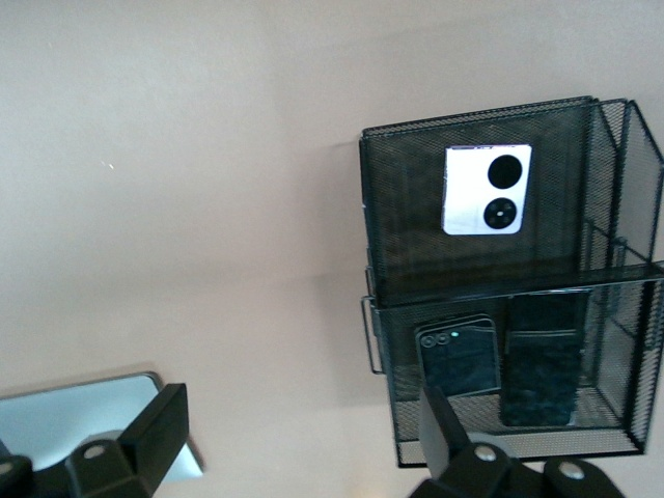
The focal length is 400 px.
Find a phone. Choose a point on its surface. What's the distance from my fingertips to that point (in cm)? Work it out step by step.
Where the fingertips would meet: pixel (308, 396), depth ≈ 16.4 cm
Phone: pixel (545, 334), depth ≈ 36.5 cm
Forward = object depth - fingertip depth = 36.5 - 16.4 = 20.1 cm
Right of the fingertips ≈ 20.4 cm
Down from the fingertips ≈ 1.7 cm
Distance = sqrt(forward^2 + right^2 + down^2) = sqrt(20.1^2 + 20.4^2 + 1.7^2) = 28.7 cm
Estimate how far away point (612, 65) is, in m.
0.40
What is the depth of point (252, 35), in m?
0.41
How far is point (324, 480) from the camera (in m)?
0.65
